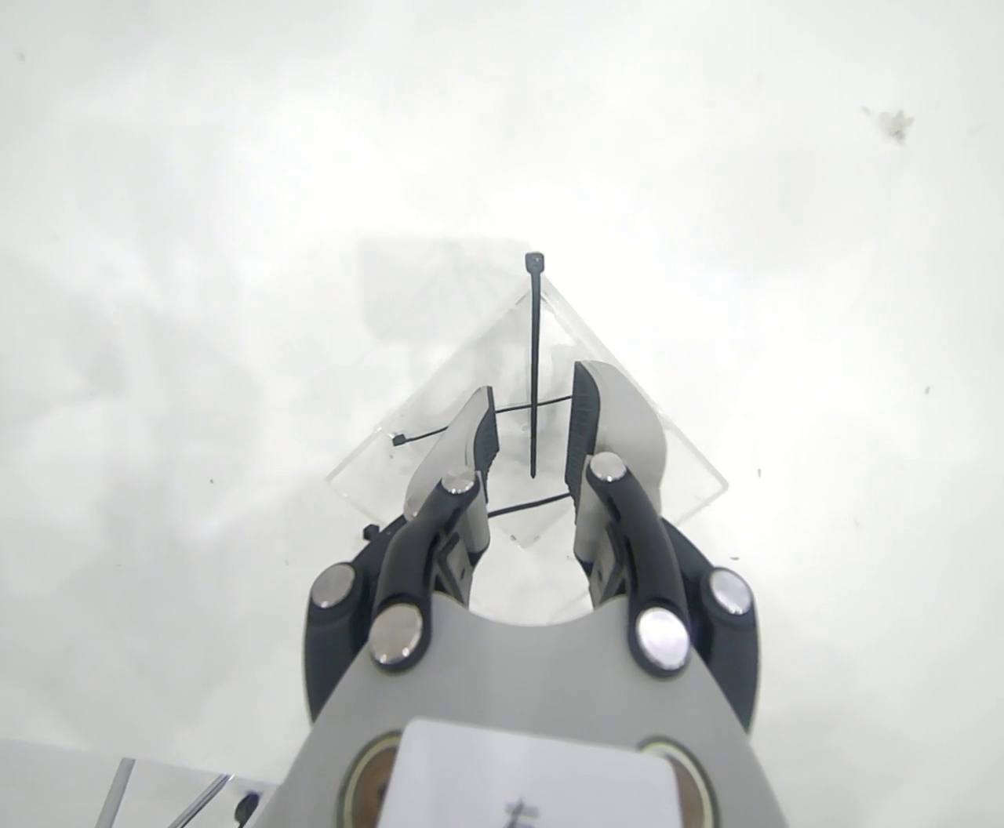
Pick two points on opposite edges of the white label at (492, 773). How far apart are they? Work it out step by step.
Actual span ≈ 3.7 cm
Edge pixels: (392, 773), (673, 773)
Span in pixels = 673 - 392 = 281 px
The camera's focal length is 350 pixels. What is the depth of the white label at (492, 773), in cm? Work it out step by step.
Depth = focal length · actual span / span in pixels = 350 · 3.7 / 281 = 4.6 cm
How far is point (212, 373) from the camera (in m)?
0.14
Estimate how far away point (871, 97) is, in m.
0.13
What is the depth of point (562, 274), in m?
0.14
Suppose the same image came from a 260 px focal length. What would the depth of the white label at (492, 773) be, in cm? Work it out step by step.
Depth = focal length · actual span / span in pixels = 260 · 3.7 / 281 = 3.4 cm
